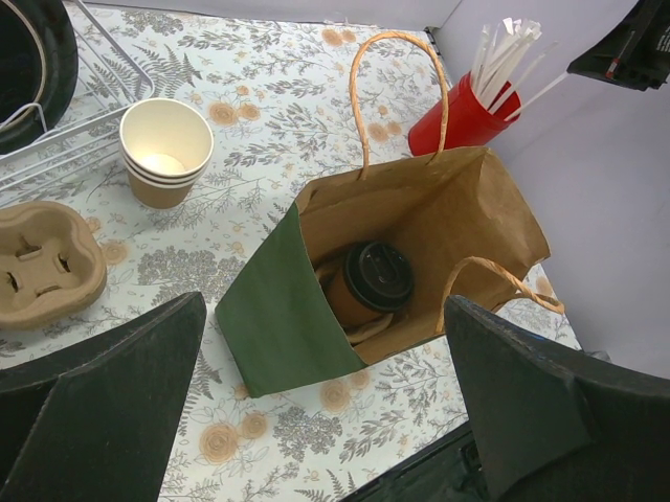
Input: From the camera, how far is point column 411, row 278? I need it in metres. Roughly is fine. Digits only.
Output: 0.46
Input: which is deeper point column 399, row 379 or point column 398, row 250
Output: point column 399, row 379
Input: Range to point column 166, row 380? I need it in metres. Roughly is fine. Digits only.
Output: 0.12
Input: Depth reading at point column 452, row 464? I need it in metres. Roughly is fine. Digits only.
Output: 0.55
